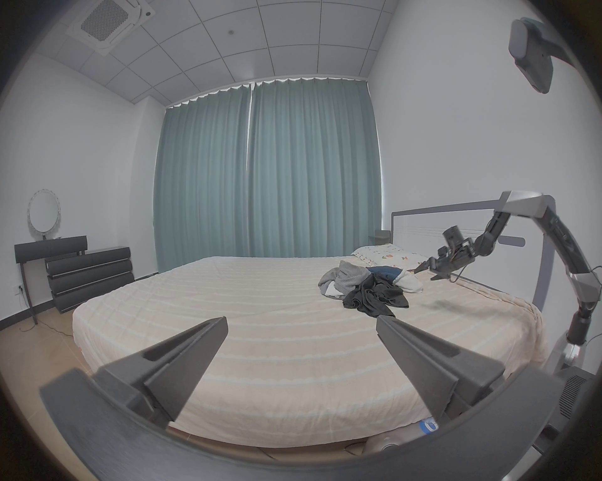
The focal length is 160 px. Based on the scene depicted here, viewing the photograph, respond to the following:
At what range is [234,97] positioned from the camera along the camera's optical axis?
1809 millimetres

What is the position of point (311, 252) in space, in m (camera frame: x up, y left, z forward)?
(-0.157, -0.143, 1.974)

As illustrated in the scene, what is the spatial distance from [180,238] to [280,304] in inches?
86.38

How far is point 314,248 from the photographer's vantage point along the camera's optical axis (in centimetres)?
196.8

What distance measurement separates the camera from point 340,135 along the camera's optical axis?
1.827 m

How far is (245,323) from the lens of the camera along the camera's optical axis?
501 millimetres

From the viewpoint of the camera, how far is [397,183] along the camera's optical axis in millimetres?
1480

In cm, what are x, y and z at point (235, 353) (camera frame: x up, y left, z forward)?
(-30.1, 17.1, 36.0)

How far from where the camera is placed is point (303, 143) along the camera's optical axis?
1849 mm

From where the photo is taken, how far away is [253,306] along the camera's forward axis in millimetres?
628

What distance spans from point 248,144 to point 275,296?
1.971m

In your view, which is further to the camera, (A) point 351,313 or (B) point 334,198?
(B) point 334,198

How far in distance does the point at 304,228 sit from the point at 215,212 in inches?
46.56

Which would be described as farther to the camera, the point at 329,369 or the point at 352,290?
the point at 352,290

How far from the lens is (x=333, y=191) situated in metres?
1.897

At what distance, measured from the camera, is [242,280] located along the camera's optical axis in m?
0.951

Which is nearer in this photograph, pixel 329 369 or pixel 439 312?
pixel 329 369

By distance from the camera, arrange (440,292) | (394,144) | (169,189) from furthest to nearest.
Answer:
(169,189) → (394,144) → (440,292)

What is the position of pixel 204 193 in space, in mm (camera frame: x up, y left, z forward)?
(630, 1301, 1971)

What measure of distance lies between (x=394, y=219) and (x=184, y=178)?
2.772 m

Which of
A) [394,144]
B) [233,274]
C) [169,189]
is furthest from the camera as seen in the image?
[169,189]

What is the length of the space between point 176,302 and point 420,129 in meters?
1.969

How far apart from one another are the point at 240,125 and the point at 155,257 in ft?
7.889
